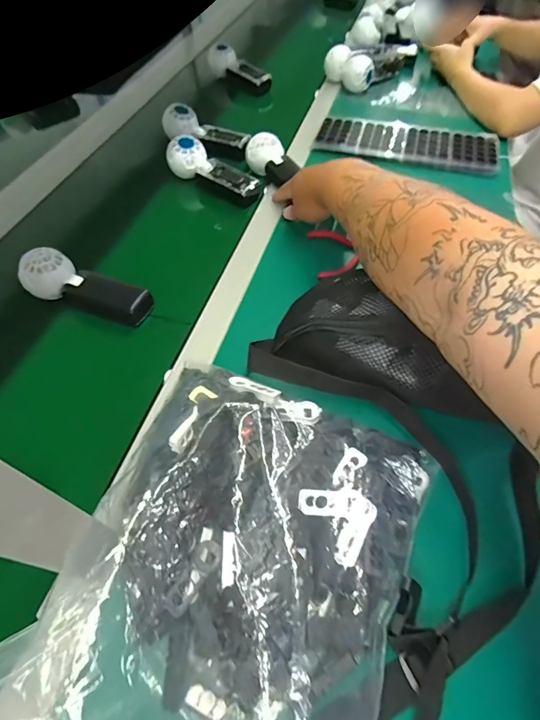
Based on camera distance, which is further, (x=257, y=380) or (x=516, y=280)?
(x=257, y=380)

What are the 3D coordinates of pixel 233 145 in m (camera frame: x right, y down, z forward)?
(-0.065, -0.385, 0.704)

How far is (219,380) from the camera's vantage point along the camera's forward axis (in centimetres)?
40.7

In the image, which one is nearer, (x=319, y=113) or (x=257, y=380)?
(x=257, y=380)

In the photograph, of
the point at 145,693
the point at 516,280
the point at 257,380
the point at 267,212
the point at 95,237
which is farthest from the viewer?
the point at 95,237

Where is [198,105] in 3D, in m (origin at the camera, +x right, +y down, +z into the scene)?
(-0.172, -0.613, 0.941)

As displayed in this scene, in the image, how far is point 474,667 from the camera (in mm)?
308

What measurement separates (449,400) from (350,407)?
0.094 m

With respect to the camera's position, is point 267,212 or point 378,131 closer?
point 267,212

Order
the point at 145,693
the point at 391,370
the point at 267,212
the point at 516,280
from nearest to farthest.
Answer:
the point at 516,280
the point at 145,693
the point at 391,370
the point at 267,212

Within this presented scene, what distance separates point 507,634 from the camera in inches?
12.11

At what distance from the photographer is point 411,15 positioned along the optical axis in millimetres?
836

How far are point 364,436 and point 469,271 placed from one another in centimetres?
17.7

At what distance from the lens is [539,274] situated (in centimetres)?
23.5

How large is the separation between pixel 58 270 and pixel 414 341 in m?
0.433

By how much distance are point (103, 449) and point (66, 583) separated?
23.5cm

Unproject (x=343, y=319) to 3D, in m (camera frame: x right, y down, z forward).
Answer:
(0.072, -0.039, 0.381)

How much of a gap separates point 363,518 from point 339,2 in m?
1.566

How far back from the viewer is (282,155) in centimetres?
65.8

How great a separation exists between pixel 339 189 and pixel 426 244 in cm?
16.8

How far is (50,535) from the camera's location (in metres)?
0.248

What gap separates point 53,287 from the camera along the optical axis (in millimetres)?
494

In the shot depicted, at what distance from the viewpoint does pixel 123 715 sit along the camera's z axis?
0.253 metres
